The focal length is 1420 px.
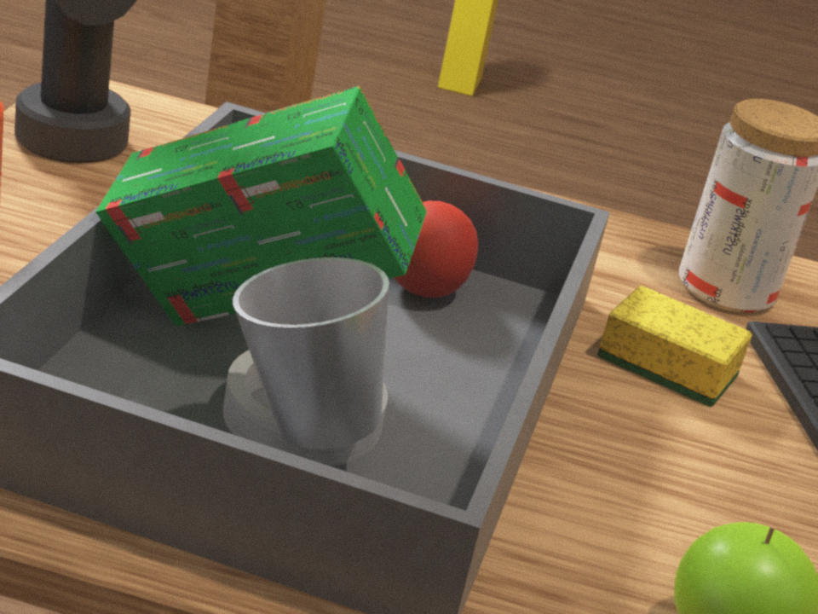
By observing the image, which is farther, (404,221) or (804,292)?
(804,292)

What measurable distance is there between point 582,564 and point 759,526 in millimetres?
106

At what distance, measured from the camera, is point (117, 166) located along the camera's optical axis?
1119 millimetres

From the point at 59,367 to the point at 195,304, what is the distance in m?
0.096

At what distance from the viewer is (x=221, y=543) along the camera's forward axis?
2.423 ft

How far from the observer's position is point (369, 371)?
30.35 inches

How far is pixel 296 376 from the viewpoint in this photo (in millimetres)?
757

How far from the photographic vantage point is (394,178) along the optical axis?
86.5 centimetres

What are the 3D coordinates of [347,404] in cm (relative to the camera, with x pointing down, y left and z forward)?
(5.3, 3.3, 77.1)

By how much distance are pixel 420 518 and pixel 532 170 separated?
8.836 ft

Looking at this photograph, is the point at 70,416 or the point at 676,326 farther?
the point at 676,326

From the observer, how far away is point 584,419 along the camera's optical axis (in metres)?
0.926

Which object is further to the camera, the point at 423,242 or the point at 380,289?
the point at 423,242

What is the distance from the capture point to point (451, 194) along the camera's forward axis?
1048mm

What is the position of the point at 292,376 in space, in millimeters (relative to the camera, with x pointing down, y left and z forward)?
(37, 62, 758)

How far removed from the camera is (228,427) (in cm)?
84.2

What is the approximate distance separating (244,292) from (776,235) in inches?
17.88
